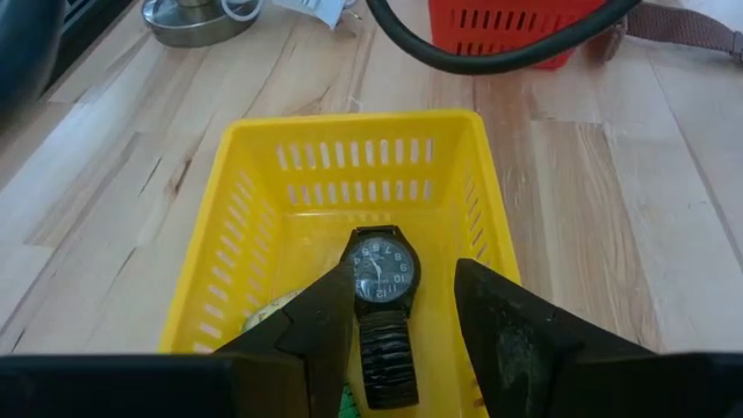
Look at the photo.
| the yellow bin @ (x=350, y=139) vert. offset from the tool axis, wrist cam | 2.8 centimetres up |
| fingertip centering move for the black wristwatch @ (x=383, y=307) | 0.6 centimetres to the left and 3.6 centimetres down |
| the yellow bin @ (x=350, y=139) sideways correction | 2.1 centimetres to the left |
| gripper approach distance the yellow bin @ (x=350, y=139) | 7.8 centimetres |
